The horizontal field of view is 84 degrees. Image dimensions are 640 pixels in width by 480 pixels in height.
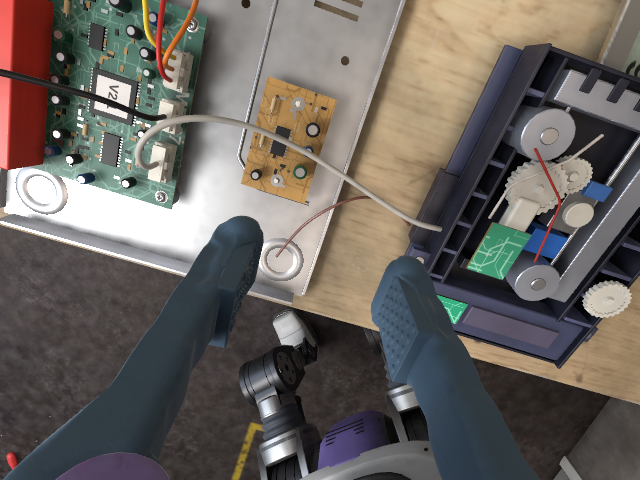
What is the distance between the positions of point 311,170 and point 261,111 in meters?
0.04

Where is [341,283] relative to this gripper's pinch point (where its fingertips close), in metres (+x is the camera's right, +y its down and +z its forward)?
(0.015, 0.019, 0.115)

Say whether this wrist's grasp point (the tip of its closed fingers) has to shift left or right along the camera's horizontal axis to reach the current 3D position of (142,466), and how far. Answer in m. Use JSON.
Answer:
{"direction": "left", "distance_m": 0.026}

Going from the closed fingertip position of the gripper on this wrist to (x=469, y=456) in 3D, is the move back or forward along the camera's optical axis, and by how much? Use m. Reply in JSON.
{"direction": "back", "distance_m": 0.060}

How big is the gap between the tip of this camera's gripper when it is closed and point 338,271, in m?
0.11

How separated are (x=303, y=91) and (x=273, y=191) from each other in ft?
0.19

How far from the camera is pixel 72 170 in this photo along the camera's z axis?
21.0 cm

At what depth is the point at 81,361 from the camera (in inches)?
53.12

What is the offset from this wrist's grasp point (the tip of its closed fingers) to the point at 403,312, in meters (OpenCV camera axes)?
(0.026, 0.011, -0.024)

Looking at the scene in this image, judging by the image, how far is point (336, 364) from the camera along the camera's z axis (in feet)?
4.45

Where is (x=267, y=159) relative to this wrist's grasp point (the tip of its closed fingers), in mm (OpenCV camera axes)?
(-31, -59, 73)

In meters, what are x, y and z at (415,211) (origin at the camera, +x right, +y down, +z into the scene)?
(0.063, -0.019, 0.233)

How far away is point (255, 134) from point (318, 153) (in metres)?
0.04

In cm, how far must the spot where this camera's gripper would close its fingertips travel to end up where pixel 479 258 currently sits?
11.0

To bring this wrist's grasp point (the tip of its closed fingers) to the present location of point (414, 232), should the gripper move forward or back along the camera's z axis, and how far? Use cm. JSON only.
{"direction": "forward", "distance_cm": 8.7}

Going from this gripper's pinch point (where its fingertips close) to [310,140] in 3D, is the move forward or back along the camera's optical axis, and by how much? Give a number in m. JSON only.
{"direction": "forward", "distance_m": 0.070}

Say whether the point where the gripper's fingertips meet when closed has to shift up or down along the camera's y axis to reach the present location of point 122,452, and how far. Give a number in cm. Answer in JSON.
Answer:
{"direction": "down", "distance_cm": 2.0}

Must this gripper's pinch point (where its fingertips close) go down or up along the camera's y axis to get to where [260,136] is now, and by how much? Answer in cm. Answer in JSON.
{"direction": "up", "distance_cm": 7.2}

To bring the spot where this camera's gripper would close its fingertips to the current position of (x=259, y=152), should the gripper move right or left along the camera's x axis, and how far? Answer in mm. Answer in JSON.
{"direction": "left", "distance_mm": 35}

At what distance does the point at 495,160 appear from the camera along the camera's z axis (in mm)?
186
